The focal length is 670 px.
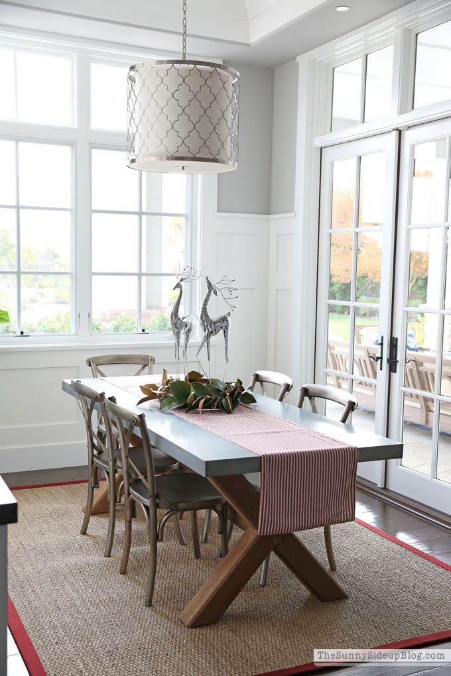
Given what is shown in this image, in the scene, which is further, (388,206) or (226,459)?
(388,206)

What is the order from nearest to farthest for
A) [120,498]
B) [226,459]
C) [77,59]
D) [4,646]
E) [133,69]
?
[4,646] → [226,459] → [133,69] → [120,498] → [77,59]

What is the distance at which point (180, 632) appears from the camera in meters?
2.70

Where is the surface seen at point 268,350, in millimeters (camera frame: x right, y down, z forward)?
(378, 112, 5832)

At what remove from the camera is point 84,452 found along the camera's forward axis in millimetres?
5125

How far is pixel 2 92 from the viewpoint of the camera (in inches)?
189

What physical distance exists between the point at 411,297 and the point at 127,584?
8.19 ft

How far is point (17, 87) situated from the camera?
4852 mm

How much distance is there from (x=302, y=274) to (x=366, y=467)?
1574mm

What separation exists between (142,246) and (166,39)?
1.55 m

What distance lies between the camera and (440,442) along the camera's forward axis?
4129 mm

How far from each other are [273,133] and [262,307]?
4.86ft

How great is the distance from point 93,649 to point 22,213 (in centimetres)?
333

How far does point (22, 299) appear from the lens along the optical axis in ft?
16.4

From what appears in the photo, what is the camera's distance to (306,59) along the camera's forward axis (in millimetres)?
5188

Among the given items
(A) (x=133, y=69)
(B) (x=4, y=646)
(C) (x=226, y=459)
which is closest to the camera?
(B) (x=4, y=646)

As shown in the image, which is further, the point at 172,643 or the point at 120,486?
the point at 120,486

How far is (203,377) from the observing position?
11.7 feet

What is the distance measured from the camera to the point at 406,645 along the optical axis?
8.63 feet

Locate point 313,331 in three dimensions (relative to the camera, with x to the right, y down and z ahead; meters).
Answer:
(0.70, -0.05, 5.35)

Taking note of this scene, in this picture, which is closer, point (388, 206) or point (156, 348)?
point (388, 206)

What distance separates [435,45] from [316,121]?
1.26 m

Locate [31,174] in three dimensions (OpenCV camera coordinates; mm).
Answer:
(-1433, -1208, 4957)
